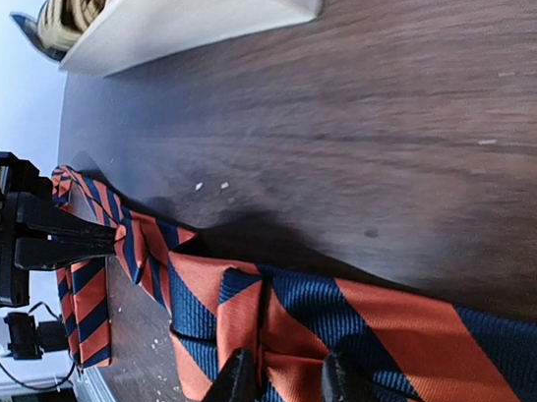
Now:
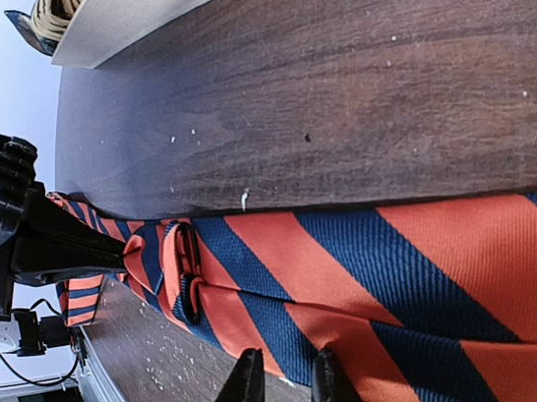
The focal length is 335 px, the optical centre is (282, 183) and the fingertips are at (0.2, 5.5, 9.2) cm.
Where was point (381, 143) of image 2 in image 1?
[458, 259]
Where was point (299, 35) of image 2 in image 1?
[366, 108]
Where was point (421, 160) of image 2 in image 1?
[501, 285]
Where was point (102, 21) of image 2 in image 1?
[119, 39]
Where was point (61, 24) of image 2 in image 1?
[71, 36]
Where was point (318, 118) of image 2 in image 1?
[385, 213]
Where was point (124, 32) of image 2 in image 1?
[143, 50]
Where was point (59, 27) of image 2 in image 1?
[68, 39]
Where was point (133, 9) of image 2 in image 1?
[156, 31]
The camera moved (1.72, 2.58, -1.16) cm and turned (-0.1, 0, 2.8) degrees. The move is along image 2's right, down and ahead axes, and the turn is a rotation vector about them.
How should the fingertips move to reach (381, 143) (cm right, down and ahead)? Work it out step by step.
Same point in image 1: (458, 259)
Lens distortion: significant, but it mostly cancels in the depth
Without the rotation = (458, 259) rotated by (0.1, 0, -2.8) degrees = (461, 250)
Shift in y = 250 - 143 = 107 px
Pixels from centre = 250 - 183 = 67 px
Depth = (focal length × move down - pixels from centre × move ahead) / shift = (335 × 2.58 - 67 × (-1.16)) / 107 = (864.3 - (-77.72)) / 107 = 942.02 / 107 = 8.8 cm
Right of the camera = (x - centre x) × depth / focal length = (381 - 282) × 8.8 / 335 = 2.6 cm
Down from the camera = (y - centre y) × depth / focal length = (143 - 183) × 8.8 / 335 = -1.1 cm
Offset = (right, down, depth) - fingertips = (2.6, -1.1, 8.8) - (0.2, 5.5, 9.2) = (2.4, -6.6, -0.4) cm
Would closing now pinch that exact spot? no
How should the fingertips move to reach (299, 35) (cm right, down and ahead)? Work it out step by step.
Same point in image 1: (366, 108)
Lens distortion: too large to triangulate
Estimated depth ≈ 10.2 cm
Right of the camera ≈ 0.6 cm
Down from the camera ≈ -4.8 cm
Offset = (right, down, depth) - fingertips = (0.6, -4.8, 10.2) - (0.2, 5.5, 9.2) = (0.4, -10.3, 1.0) cm
Would closing now pinch that exact spot? no
